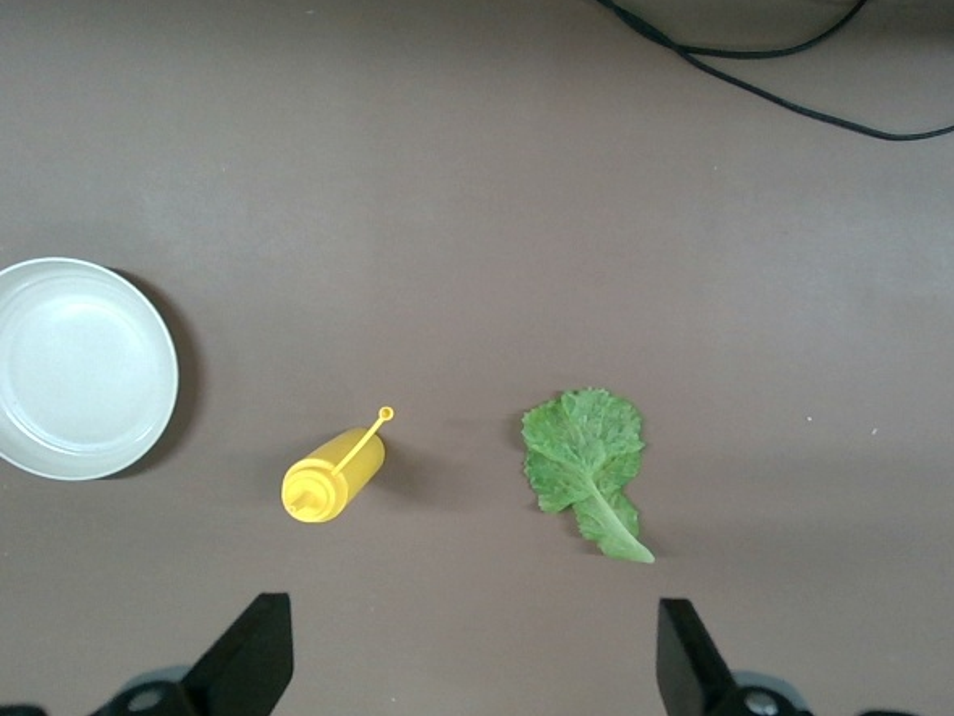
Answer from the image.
Prompt: How far sideways must you move the gripper to be aligned with the yellow squeeze bottle at (320, 482)?
A. left 12.7 cm
B. right 12.7 cm
Response: A. left 12.7 cm

Prompt: Camera distance of the leaf at (584, 442)?
A. 57.1 cm
B. 38.6 cm
C. 17.6 cm
D. 26.1 cm
Response: A. 57.1 cm

Prompt: What's the left-right separation from the fingertips to the leaf at (584, 442)?
A. right 7.2 cm
B. left 7.2 cm
Response: A. right 7.2 cm

Prompt: find the forward offset of the yellow squeeze bottle at (320, 482) from the fingertips along the gripper's pointing direction
A. 53.3 cm
B. 27.2 cm
C. 104.6 cm
D. 13.9 cm
Response: B. 27.2 cm

